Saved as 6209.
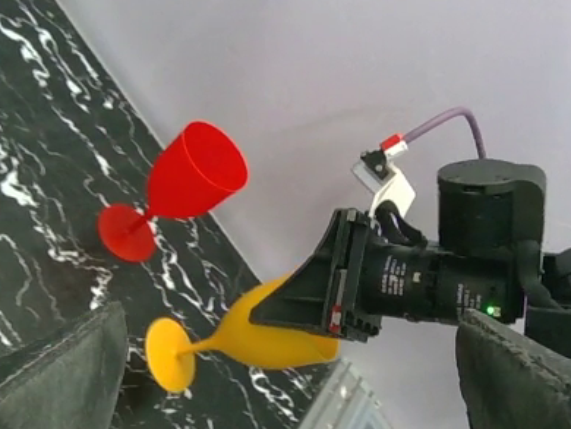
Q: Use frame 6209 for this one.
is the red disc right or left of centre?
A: Left
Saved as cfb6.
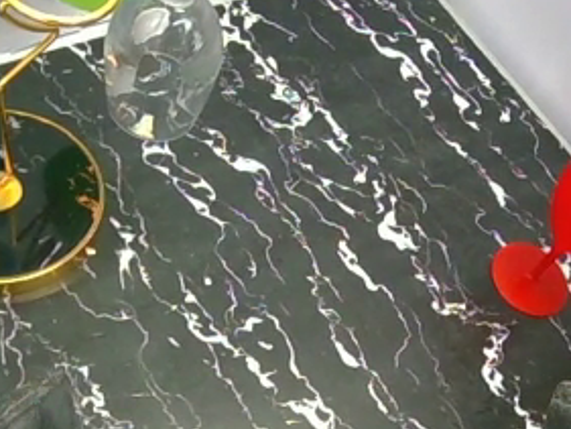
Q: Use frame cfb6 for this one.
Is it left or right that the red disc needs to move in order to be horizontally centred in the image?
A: Left
